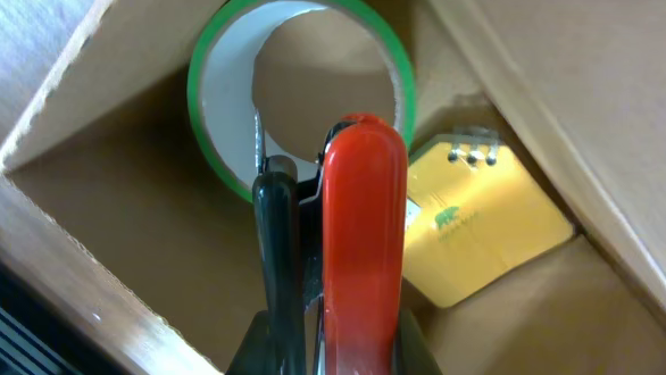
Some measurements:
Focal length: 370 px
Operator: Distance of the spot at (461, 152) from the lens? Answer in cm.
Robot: about 16.6 centimetres
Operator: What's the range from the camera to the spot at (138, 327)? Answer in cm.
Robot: about 29.0 centimetres
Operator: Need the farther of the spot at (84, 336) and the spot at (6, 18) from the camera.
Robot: the spot at (84, 336)
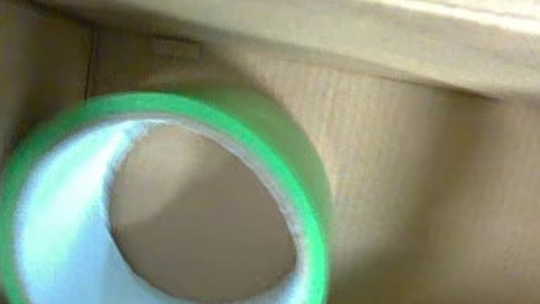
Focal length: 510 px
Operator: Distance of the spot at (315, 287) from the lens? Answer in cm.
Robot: about 13.4 centimetres
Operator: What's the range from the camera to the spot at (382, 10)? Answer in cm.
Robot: about 8.3 centimetres
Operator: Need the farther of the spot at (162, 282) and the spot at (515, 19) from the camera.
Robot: the spot at (162, 282)
